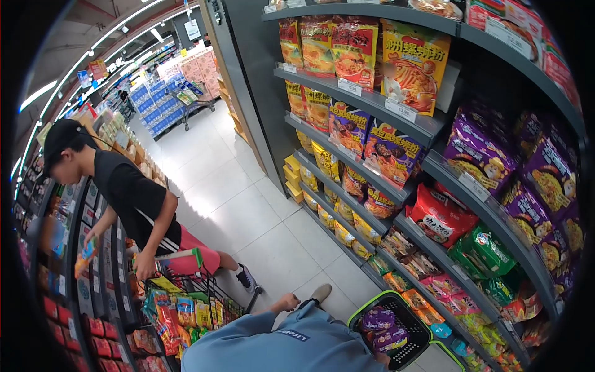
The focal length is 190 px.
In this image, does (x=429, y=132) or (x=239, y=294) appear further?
(x=239, y=294)

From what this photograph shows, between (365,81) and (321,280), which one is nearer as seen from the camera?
(365,81)

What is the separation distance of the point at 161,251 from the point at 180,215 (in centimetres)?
159.6

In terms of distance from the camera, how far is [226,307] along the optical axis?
785mm

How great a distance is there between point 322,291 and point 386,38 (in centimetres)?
158.0

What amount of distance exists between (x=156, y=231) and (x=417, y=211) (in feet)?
3.296

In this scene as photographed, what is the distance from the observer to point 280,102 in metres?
1.197

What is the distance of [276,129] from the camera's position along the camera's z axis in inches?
51.59

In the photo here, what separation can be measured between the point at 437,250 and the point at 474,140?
0.513 meters

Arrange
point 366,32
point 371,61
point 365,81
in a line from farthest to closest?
1. point 365,81
2. point 371,61
3. point 366,32

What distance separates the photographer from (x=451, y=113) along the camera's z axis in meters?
0.457

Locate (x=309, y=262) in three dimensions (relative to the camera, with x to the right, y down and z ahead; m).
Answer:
(0.058, 0.687, 1.549)

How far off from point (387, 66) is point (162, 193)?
86.8 cm

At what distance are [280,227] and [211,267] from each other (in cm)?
88.3

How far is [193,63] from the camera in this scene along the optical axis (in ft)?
10.162

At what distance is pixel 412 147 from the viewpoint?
53.2 centimetres

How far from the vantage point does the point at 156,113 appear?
3188 mm

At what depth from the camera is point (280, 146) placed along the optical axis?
1442 mm

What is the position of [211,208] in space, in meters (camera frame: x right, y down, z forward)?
(-1.075, 0.308, 2.048)

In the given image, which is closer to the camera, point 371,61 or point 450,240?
point 371,61

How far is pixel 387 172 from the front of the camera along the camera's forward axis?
26.37 inches

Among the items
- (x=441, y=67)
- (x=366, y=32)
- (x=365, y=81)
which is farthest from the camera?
(x=365, y=81)

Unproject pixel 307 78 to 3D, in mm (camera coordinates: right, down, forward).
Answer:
(22, -429, 697)
